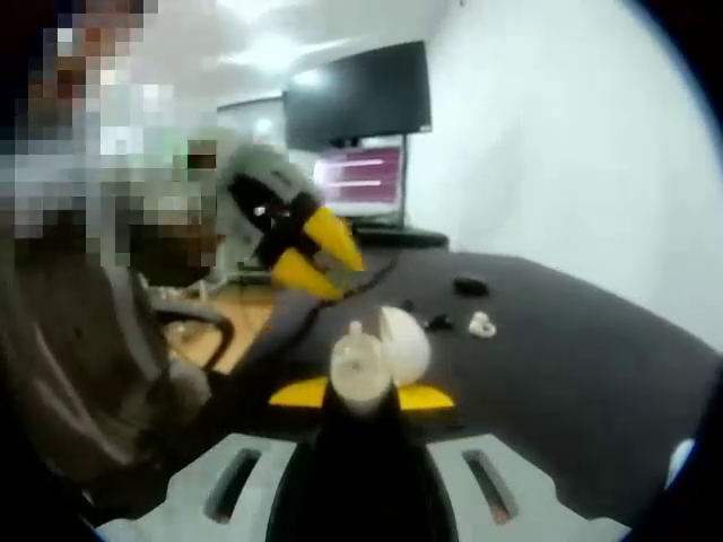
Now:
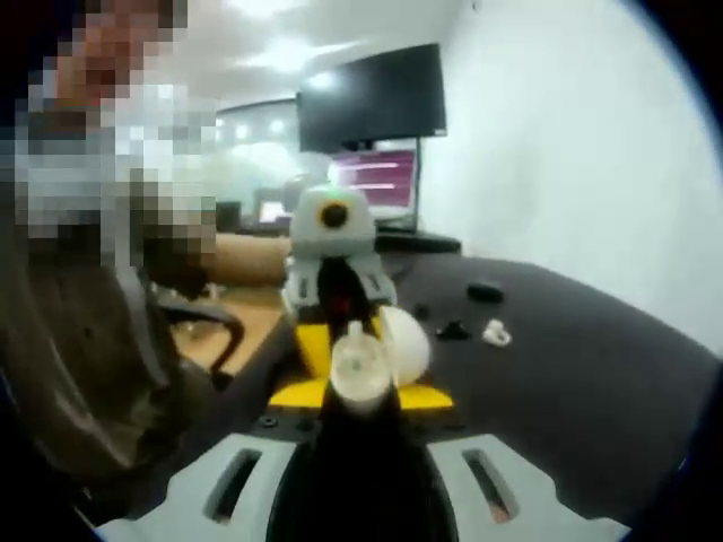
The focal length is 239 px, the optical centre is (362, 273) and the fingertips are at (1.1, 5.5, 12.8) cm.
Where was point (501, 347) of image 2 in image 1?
[487, 338]
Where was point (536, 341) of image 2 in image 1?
[525, 334]
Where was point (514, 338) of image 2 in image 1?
[500, 330]
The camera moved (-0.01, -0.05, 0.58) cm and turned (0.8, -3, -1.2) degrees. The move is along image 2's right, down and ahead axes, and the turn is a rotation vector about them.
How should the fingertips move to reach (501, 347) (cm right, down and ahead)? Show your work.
In image 1: (487, 338)
Lens distortion: too large to triangulate
Estimated depth ≈ 18.6 cm
Right of the camera ≈ 12.8 cm
Down from the camera ≈ 6.8 cm
Offset = (right, down, depth) - fingertips = (12.8, 6.8, 18.6) - (1.1, 5.5, 12.8) = (11.7, 1.3, 5.8) cm
Is that point where the fingertips would close? no
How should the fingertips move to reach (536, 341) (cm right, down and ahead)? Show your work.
In image 1: (525, 334)
Lens distortion: too large to triangulate
Estimated depth ≈ 19.1 cm
Right of the camera ≈ 17.8 cm
Down from the camera ≈ 7.0 cm
Offset = (right, down, depth) - fingertips = (17.8, 7.0, 19.1) - (1.1, 5.5, 12.8) = (16.7, 1.5, 6.3) cm
Is that point where the fingertips would close? no
